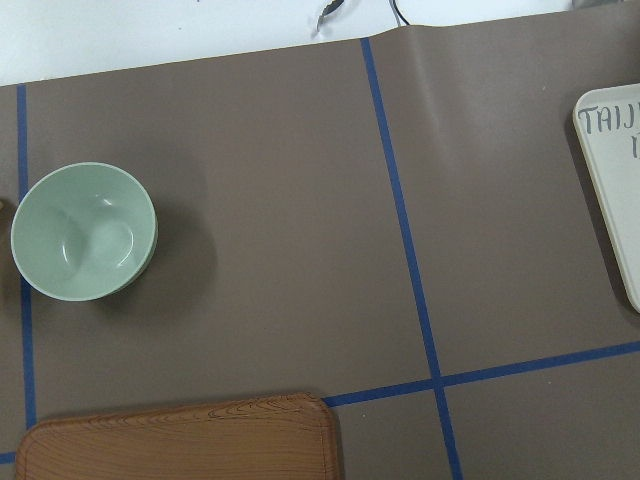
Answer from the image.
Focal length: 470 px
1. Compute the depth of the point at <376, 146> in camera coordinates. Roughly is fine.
~0.52 m
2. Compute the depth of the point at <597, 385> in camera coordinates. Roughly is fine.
~0.47 m
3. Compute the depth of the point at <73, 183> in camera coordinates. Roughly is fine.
~0.46 m
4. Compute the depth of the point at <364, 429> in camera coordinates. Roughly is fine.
~0.45 m
